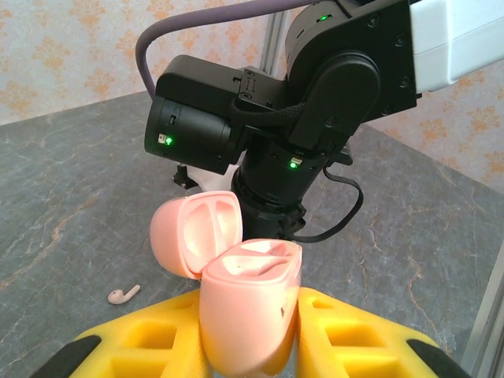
(1) what's the in-plane offset to the open pink charging case at 248,303 from the tool tip's line
Round it.
Solution: Left 0 cm, up 2 cm.
